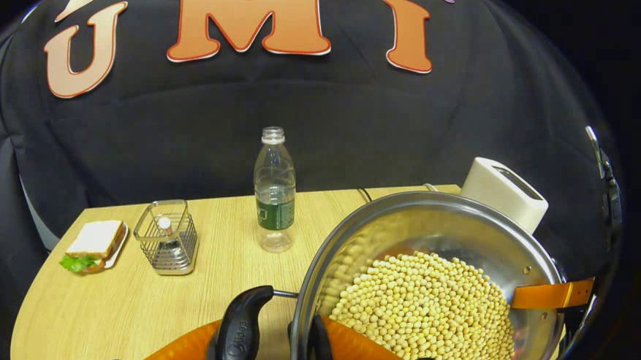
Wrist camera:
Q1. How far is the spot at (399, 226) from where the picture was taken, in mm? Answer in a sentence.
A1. Seen from the camera, the spot at (399, 226) lies at a depth of 206 millimeters.

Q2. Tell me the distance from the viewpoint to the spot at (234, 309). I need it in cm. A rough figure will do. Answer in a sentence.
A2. The estimated depth of the spot at (234, 309) from the camera is 10 centimeters.

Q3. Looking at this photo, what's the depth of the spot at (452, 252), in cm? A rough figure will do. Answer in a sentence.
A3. The camera sees the spot at (452, 252) at a depth of 23 centimeters.

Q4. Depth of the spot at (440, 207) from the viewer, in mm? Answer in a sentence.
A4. The spot at (440, 207) sits 205 millimeters from the camera.

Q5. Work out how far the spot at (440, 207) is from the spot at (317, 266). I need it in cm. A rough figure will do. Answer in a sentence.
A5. distance from the spot at (440, 207) to the spot at (317, 266) is roughly 14 centimeters

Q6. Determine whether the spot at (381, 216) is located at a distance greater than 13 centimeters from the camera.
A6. yep

